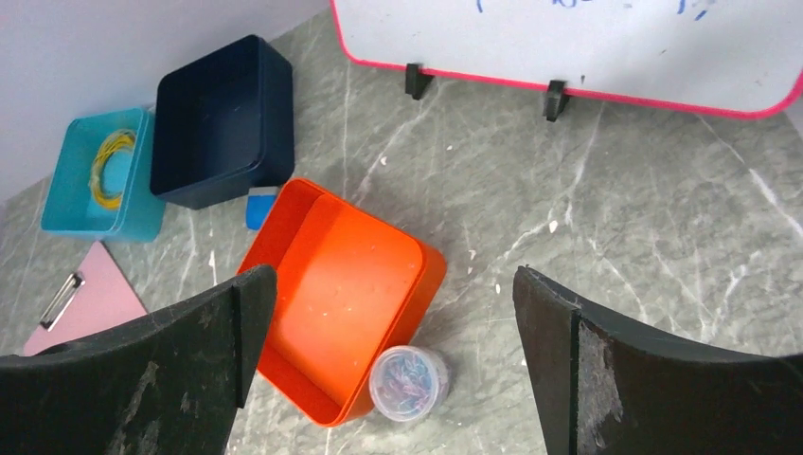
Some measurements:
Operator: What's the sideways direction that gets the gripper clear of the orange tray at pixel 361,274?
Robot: right
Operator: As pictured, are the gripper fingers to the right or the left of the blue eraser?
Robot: right
